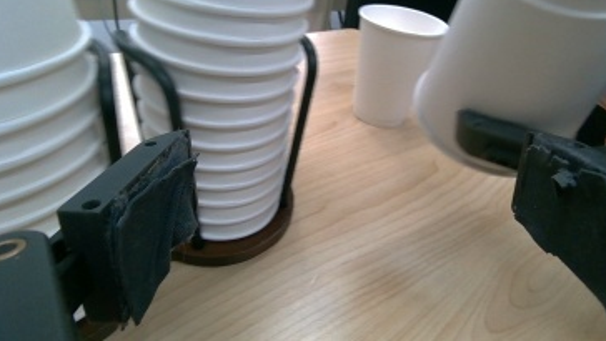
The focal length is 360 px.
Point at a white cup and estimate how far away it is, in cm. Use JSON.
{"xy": [402, 32], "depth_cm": 32.2}
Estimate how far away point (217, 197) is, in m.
0.205
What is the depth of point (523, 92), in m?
0.156
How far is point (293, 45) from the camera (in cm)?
18.1
